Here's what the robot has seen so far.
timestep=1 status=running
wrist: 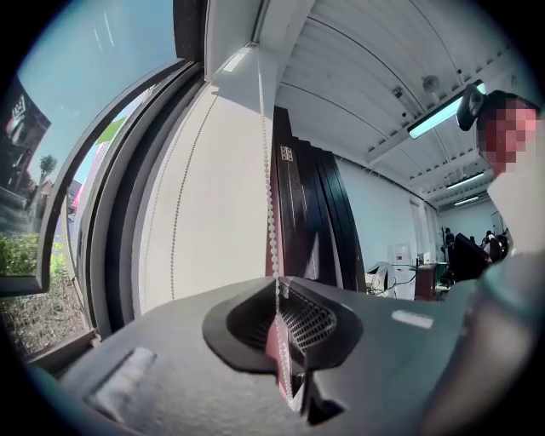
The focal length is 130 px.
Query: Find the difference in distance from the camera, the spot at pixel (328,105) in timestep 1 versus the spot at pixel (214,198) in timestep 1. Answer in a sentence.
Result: The difference in camera distance, the spot at pixel (328,105) in timestep 1 minus the spot at pixel (214,198) in timestep 1, is 955 mm.
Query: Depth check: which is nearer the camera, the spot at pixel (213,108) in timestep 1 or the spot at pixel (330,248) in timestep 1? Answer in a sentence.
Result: Out of the spot at pixel (213,108) in timestep 1 and the spot at pixel (330,248) in timestep 1, closest to the camera is the spot at pixel (213,108) in timestep 1.
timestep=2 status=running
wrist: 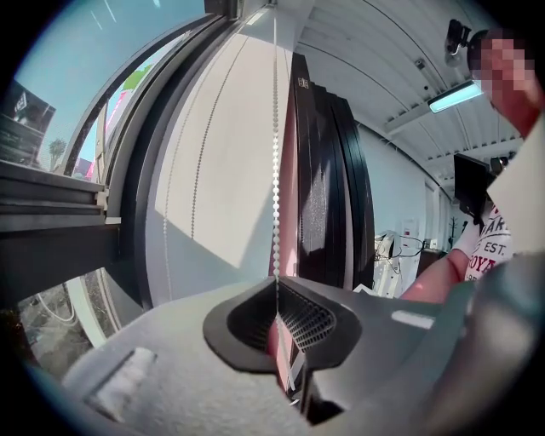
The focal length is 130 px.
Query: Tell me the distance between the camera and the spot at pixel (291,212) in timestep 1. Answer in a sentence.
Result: Measured from the camera, the spot at pixel (291,212) in timestep 1 is 313 mm away.
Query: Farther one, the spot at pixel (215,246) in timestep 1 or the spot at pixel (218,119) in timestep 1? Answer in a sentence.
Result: Of the spot at pixel (215,246) in timestep 1 and the spot at pixel (218,119) in timestep 1, the one sitting further away is the spot at pixel (218,119) in timestep 1.
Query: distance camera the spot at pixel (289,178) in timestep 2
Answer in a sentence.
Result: The spot at pixel (289,178) in timestep 2 sits 306 mm from the camera.
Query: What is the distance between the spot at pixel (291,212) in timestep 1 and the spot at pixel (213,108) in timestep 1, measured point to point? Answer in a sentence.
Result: The Euclidean distance from the spot at pixel (291,212) in timestep 1 to the spot at pixel (213,108) in timestep 1 measures 359 mm.
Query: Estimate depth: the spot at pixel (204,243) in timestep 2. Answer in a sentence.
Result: The camera depth at the spot at pixel (204,243) in timestep 2 is 213 mm.
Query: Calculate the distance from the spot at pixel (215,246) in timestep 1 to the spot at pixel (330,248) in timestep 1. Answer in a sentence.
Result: The Euclidean distance from the spot at pixel (215,246) in timestep 1 to the spot at pixel (330,248) in timestep 1 measures 397 mm.
